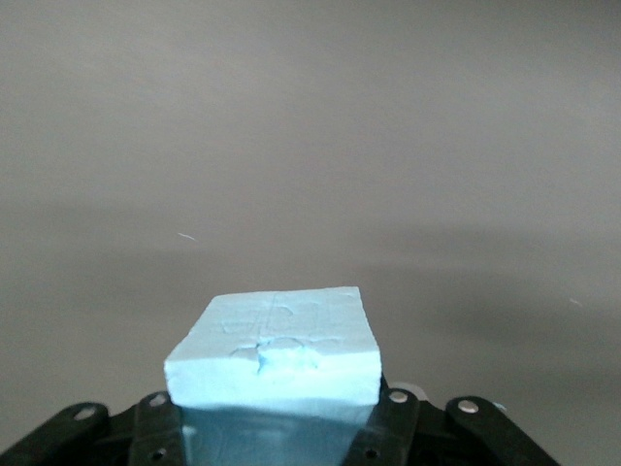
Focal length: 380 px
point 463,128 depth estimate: 14 inches
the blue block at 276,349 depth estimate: 4 inches
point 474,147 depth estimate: 14 inches
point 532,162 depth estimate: 14 inches
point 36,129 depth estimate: 15 inches
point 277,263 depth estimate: 16 inches
